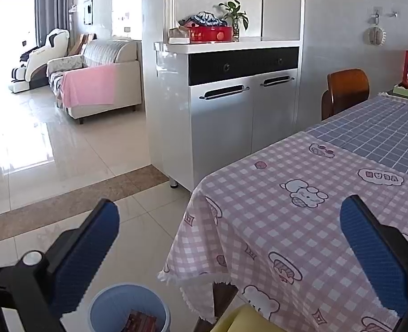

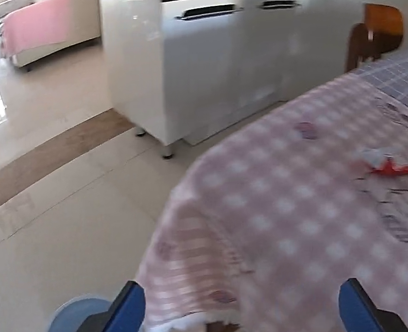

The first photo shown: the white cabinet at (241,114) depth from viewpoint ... 1.512 metres.
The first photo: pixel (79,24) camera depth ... 4.554 metres.
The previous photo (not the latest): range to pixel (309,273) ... 0.295 metres.
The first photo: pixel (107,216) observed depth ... 0.110 metres.
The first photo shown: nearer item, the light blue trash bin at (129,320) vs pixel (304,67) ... The light blue trash bin at (129,320).
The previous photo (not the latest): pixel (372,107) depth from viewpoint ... 0.838 metres.
